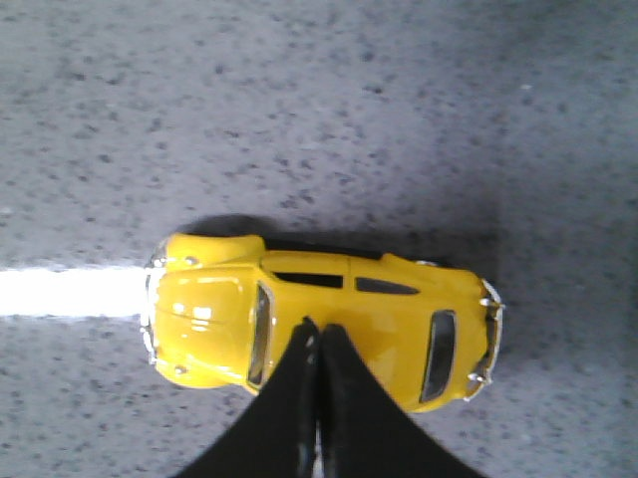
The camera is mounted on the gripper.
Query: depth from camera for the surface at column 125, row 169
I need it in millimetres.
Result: It's roughly 164 mm from the lens.
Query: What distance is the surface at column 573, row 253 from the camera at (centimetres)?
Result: I'd say 16.4 cm.
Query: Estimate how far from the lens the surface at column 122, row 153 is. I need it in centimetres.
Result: I'd estimate 16.3 cm.
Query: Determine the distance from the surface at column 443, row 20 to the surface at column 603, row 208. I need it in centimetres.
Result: Roughly 8.1 cm.
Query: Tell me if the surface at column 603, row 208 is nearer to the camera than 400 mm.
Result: yes
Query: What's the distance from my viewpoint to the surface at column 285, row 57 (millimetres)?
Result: The surface at column 285, row 57 sits about 159 mm away.
